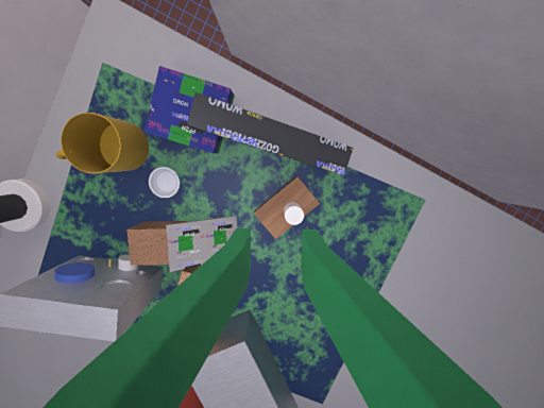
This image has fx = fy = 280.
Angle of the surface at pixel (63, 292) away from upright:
0°
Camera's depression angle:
81°
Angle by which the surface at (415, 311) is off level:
0°
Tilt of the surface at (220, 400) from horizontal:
0°
